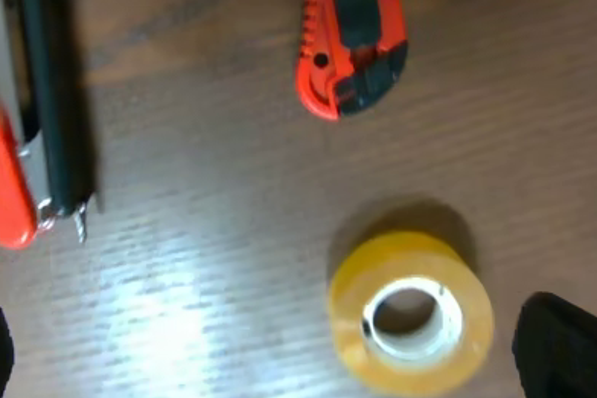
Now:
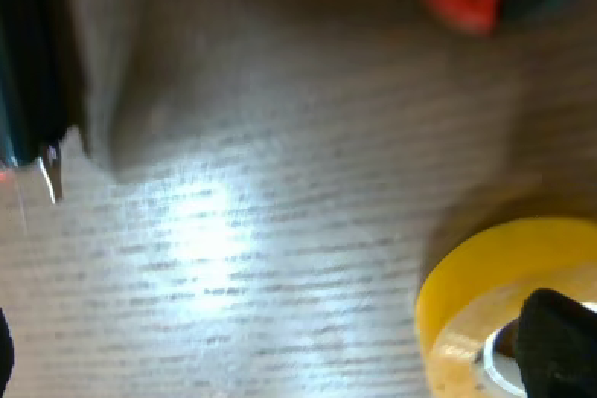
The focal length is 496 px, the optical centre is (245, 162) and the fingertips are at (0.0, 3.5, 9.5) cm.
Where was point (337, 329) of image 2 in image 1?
[277, 328]
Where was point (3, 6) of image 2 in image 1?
[60, 118]
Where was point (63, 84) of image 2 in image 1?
[88, 164]
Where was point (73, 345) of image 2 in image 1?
[85, 363]
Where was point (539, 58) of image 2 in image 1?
[371, 136]
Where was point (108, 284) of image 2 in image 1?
[113, 309]
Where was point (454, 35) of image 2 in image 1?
[321, 125]
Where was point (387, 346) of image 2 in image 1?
[313, 338]
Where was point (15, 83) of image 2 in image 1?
[65, 163]
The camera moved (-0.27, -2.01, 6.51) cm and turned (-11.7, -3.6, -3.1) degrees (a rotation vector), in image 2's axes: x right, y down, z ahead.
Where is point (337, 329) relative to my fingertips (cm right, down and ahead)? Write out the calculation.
Match in image 1: (277, 328)
Lens distortion: small
Without the rotation = (277, 328) rotated by (11.7, 3.6, 3.1) degrees = (300, 224)
Disparity in y = 224 − 329 = -105 px
Pixels from centre = 224 − 162 = 62 px
Depth = (focal length × move down − pixels from centre × move ahead) / disparity = (496 × (-2.01) − 62 × 6.51) / (-105) = (-996.96 − 403.62) / (-105) = -1400.58 / (-105) = 13.3 cm
Right of the camera = (x − centre x) × depth / focal length = (337 − 245) × 13.3 / 496 = 2.5 cm
Down from the camera = (y − centre y) × depth / focal length = (329 − 162) × 13.3 / 496 = 4.5 cm
From the fingertips = (right, down, depth) − fingertips = (2.5, 4.5, 13.3) − (0.0, 3.5, 9.5) = (2.5, 1.0, 3.8) cm
Would closing now pinch that exact spot? no
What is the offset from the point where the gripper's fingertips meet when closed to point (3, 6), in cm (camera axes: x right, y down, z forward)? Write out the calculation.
Match in image 1: (60, 118)
Lens distortion: small
Without the rotation = (60, 118) rotated by (11.7, 3.6, 3.1) degrees = (93, 5)
Disparity in x = 93 − 3 = 90 px
Pixels from centre = 93 − 245 = -152 px
Depth = (focal length × move right − pixels from centre × move ahead) / disparity = (496 × (-0.27) − (-152) × 6.51) / 90 = (-133.92 − (-989.52)) / 90 = 855.6 / 90 = 9.5 cm
Right of the camera = (x − centre x) × depth / focal length = (3 − 245) × 9.5 / 496 = -4.6 cm
Down from the camera = (y − centre y) × depth / focal length = (6 − 162) × 9.5 / 496 = -3.0 cm
From the fingertips = (right, down, depth) − fingertips = (-4.6, -3.0, 9.5) − (0.0, 3.5, 9.5) = (-4.6, -6.5, 0.0) cm
Would closing now pinch that exact spot? no
